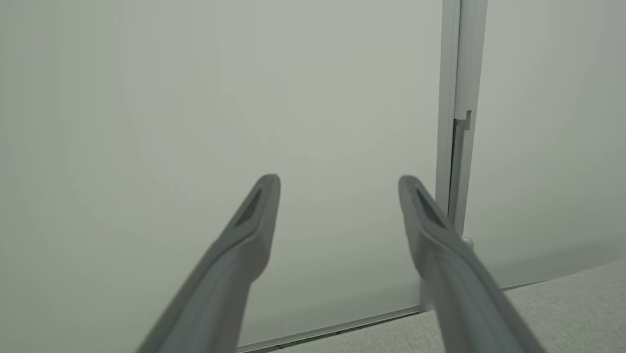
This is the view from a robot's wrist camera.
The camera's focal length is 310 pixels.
Which of the point at column 309, row 288 and the point at column 218, row 310 is the camera farther from?
A) the point at column 309, row 288
B) the point at column 218, row 310
A
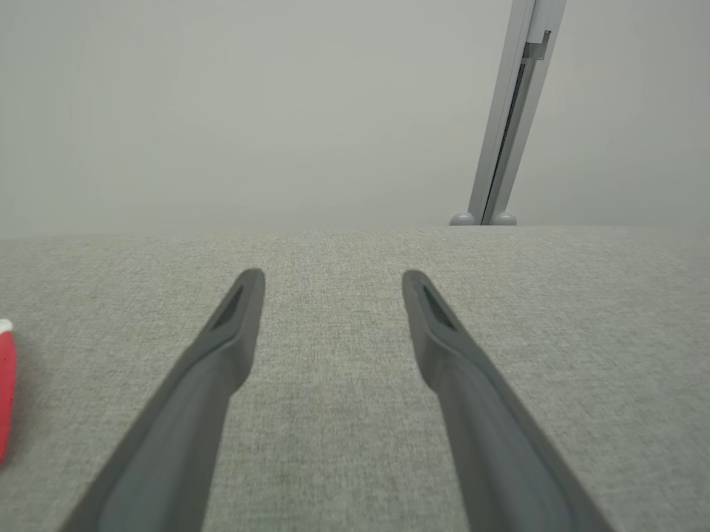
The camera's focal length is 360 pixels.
Which of the point at column 169, row 271 and the point at column 75, row 174 is the camera farther from?
A) the point at column 75, row 174
B) the point at column 169, row 271
A
